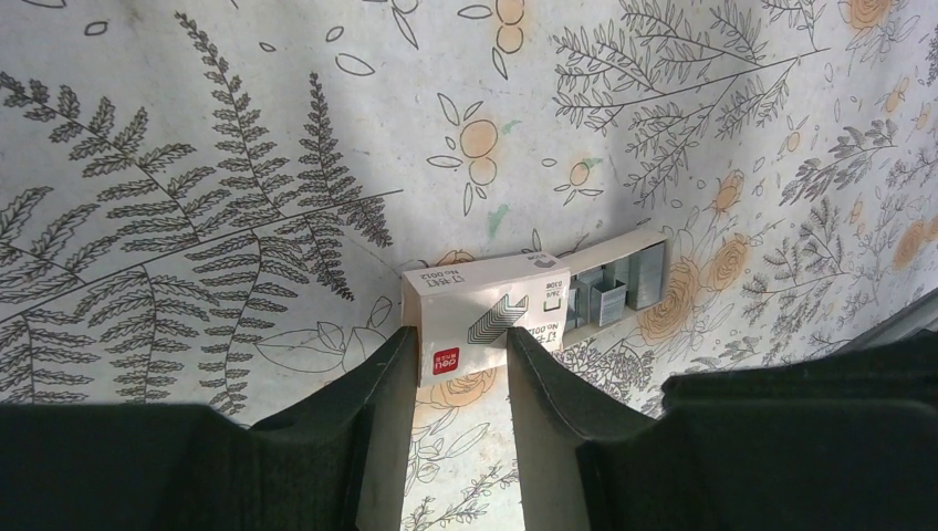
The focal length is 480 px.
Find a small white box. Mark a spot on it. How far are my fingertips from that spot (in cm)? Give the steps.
Where the fingertips would meet: at (464, 330), depth ~ 14.9 cm
Small white box: at (470, 299), depth ~ 14.0 cm
Ahead = object depth - fingertip depth = 14.0 - 14.9 = -0.9 cm
Right of the fingertips ~ 0.2 cm
Down from the fingertips ~ -1.0 cm
Straight-line distance = sqrt(ahead**2 + right**2 + down**2) = sqrt((-0.9)**2 + 0.2**2 + (-1.0)**2) = 1.4 cm
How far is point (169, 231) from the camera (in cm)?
11.0
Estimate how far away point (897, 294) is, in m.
0.366
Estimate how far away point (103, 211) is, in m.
0.103
